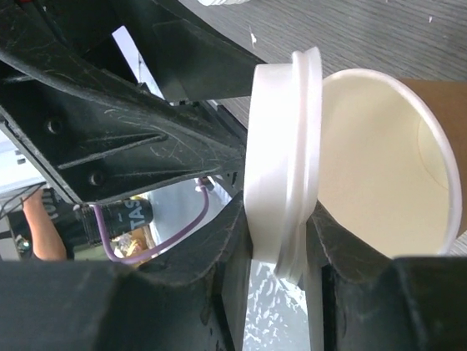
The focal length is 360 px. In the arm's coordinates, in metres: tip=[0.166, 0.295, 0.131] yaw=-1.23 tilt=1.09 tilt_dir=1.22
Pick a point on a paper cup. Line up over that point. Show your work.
Paper cup: pixel (426, 155)
Going straight down, the gripper lands at: (437, 156)
Offset right in the image ≈ -0.006 m
Offset up in the image ≈ 0.000 m
Image right, in the arm's axes = (cos(yaw), sin(yaw)) = (cos(-1.23), sin(-1.23)) = (0.334, -0.942)
Image up, in the arm's axes = (-sin(yaw), cos(yaw)) = (0.942, 0.334)
Move = offset right × image right + offset up × image up = -0.006 × (0.334, -0.942) + 0.000 × (0.942, 0.334) = (-0.002, 0.006) m
Goal = tip + move = (0.166, 0.295) + (-0.002, 0.006) = (0.164, 0.301) m
Length of the move = √((-0.002)² + 0.006²) = 0.006 m
Lined up already (within 0.02 m)? 0.006 < 0.02, so yes
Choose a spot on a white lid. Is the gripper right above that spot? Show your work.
White lid: pixel (286, 95)
Going straight down, the gripper lands at: (437, 156)
Offset right in the image ≈ 0.014 m, after correcting for the viewing angle (in raw pixels, the point is left of the landing spot)
Offset up in the image ≈ 0.044 m
Image right, in the arm's axes = (cos(yaw), sin(yaw)) = (cos(-1.23), sin(-1.23)) = (0.334, -0.942)
Image up, in the arm's axes = (-sin(yaw), cos(yaw)) = (0.942, 0.334)
Move = offset right × image right + offset up × image up = 0.014 × (0.334, -0.942) + 0.044 × (0.942, 0.334) = (0.046, 0.002) m
Goal = tip + move = (0.166, 0.295) + (0.046, 0.002) = (0.212, 0.297) m
Length of the move = √(0.046² + 0.002²) = 0.046 m
Lined up (within 0.02 m)? 0.046 ≥ 0.02, so no
